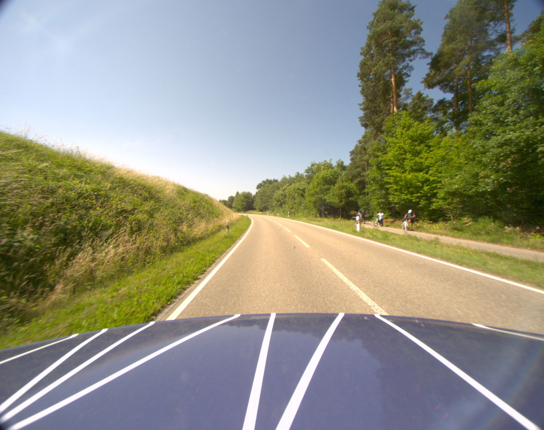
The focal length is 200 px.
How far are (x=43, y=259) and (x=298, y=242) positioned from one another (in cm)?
855

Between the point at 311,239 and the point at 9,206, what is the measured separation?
418 inches

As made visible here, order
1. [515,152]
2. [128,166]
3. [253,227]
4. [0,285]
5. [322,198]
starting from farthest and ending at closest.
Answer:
[322,198] → [253,227] → [128,166] → [515,152] → [0,285]

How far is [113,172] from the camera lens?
10.0 metres

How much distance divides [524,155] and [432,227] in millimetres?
9454

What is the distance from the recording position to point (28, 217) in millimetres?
4868

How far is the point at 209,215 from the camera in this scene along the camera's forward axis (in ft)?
61.5

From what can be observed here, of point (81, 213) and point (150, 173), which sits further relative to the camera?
point (150, 173)

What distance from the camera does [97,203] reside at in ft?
24.6

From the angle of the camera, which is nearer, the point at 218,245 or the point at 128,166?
the point at 218,245

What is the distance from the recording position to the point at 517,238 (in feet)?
33.3

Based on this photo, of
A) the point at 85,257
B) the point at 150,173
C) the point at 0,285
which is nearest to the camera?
the point at 0,285

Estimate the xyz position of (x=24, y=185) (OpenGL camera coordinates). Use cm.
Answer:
(-657, 77, -541)

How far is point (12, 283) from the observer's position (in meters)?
3.77

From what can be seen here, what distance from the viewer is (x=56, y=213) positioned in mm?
5832

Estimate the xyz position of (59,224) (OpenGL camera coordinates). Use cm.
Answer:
(-537, -25, -515)

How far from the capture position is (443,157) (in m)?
17.0

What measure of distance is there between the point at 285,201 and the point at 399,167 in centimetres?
4054

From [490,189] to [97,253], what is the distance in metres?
18.5

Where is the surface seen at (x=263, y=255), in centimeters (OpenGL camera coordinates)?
(-33, -153, -769)

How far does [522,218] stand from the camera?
40.8 ft

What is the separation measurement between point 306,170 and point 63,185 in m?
66.2
